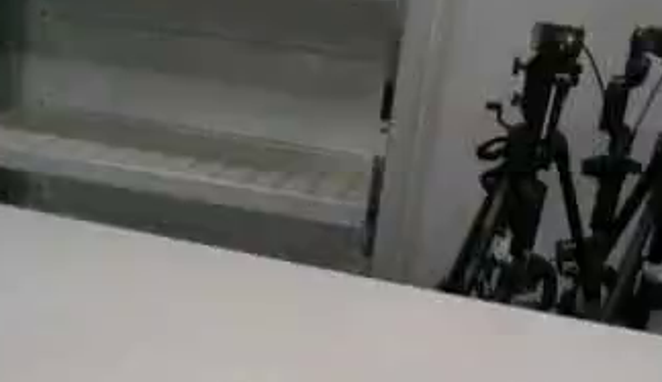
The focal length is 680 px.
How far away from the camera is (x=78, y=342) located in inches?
19.32

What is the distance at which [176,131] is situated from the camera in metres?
1.536

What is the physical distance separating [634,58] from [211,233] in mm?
950

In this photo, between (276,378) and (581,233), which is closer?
(276,378)

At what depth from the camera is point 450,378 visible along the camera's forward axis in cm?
48.6

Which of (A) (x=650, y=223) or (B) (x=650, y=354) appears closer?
(B) (x=650, y=354)

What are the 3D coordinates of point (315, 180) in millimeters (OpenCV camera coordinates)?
(-27, -16, 1271)

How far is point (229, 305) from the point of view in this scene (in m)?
0.569

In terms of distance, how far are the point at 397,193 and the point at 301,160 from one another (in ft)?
0.793

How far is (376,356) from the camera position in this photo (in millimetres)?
510

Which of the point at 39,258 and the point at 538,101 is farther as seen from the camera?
the point at 538,101

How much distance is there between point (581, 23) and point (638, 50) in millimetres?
428

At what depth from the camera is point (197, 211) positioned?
155.7 centimetres

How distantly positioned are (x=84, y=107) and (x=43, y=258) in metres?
1.055

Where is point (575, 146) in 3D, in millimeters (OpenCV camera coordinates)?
(547, -99, 1503)

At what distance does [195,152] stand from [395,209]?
1.504 ft

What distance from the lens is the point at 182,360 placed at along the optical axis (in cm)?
47.8

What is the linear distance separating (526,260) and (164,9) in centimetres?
94.0

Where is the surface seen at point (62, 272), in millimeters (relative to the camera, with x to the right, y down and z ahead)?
(-234, 72, 600)

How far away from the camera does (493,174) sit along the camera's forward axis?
3.943ft

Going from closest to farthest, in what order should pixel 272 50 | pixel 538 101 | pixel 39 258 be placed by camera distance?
pixel 39 258
pixel 538 101
pixel 272 50

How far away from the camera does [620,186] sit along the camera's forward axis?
1.144 metres

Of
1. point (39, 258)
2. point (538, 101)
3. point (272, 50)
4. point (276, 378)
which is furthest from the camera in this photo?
point (272, 50)
